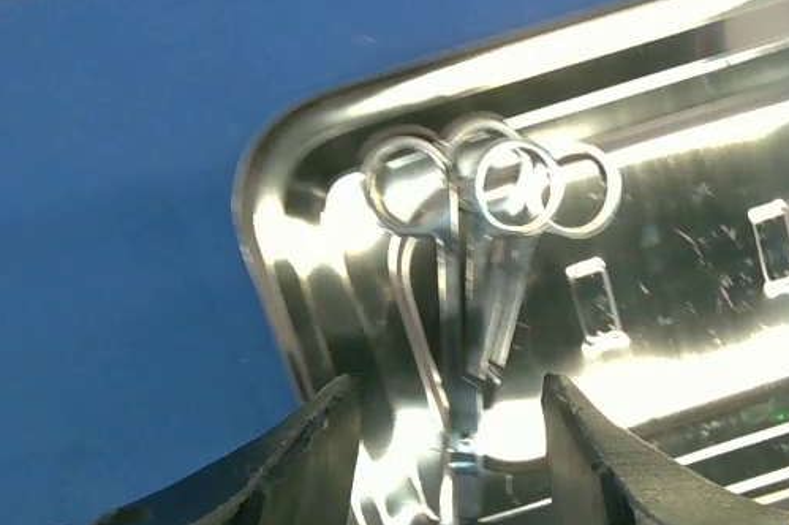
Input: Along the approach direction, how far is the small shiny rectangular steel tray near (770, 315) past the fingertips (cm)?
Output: 4.0
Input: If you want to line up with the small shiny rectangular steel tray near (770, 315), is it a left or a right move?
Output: right
